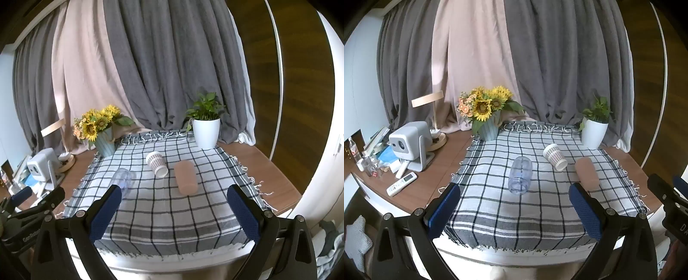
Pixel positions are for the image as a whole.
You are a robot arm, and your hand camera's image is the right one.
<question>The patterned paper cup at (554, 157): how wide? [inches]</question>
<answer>2 in</answer>
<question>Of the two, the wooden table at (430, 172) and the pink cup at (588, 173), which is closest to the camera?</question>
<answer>the pink cup</answer>
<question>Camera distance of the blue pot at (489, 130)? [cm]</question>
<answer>65 cm</answer>
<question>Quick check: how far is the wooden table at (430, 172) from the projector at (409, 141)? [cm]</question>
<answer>16 cm</answer>
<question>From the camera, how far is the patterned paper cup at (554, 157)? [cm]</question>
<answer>48 cm</answer>
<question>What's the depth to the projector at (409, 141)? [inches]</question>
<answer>15 in</answer>
